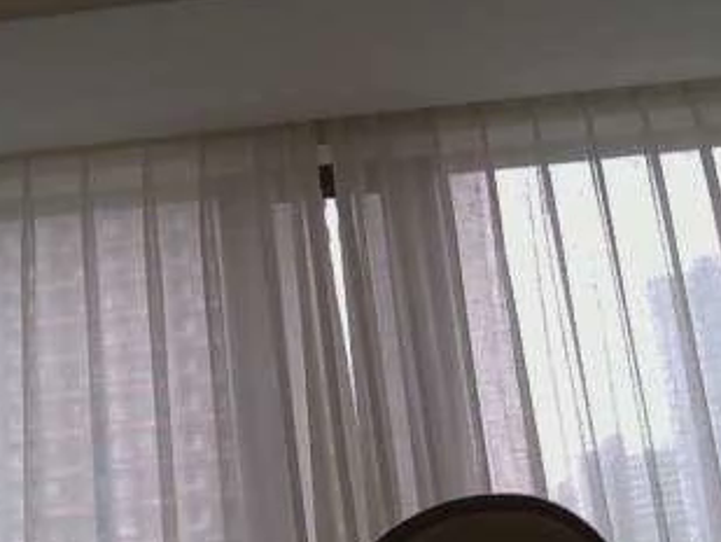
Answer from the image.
Query: At what distance from the camera does the spot at pixel column 94, row 15 appear?
Result: 2.13 meters
Query: I'm wondering how far the spot at pixel column 402, row 57 is from the spot at pixel column 537, row 71.
Result: 0.43 meters
Query: depth from camera for the spot at pixel column 402, row 57
Result: 2.52 meters
Query: What's the distance to the spot at pixel column 537, row 71 from the camera position?
Result: 2.70 meters
